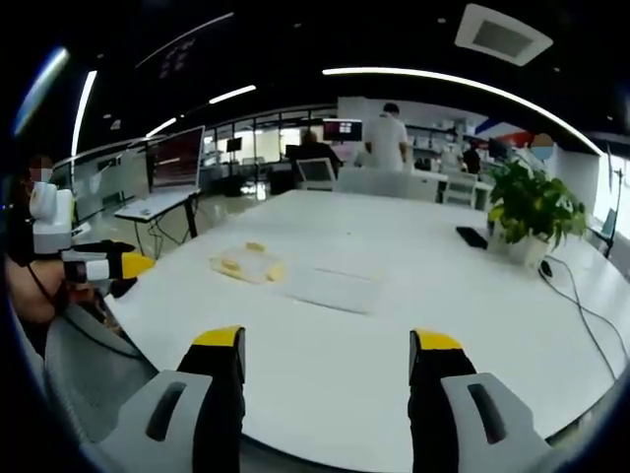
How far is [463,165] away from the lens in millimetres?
3361

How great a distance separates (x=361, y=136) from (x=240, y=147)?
2976 mm

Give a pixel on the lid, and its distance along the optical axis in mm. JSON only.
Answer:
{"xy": [335, 289], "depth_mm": 402}

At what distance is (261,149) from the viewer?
543.2 centimetres

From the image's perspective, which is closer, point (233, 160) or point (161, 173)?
point (161, 173)

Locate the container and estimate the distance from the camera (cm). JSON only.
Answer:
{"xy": [246, 264], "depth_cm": 47.9}

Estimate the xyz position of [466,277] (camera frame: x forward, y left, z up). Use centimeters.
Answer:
(41.6, -34.5, -9.0)

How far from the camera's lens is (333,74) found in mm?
3784

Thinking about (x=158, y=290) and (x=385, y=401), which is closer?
(x=385, y=401)

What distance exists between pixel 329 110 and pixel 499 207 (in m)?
5.686

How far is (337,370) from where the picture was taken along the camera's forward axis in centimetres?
23.9

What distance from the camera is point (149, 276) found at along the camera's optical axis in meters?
0.409

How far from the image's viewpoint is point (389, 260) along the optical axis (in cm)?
50.2

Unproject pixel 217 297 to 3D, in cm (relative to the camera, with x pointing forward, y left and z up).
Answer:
(36.8, 21.4, -11.4)

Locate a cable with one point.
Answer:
[580, 306]

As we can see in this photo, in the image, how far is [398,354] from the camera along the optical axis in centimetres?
25.5

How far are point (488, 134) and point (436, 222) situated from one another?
5997 millimetres

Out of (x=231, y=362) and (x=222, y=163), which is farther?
(x=222, y=163)

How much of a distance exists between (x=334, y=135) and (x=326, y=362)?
3.465m

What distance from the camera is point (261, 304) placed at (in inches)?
14.15
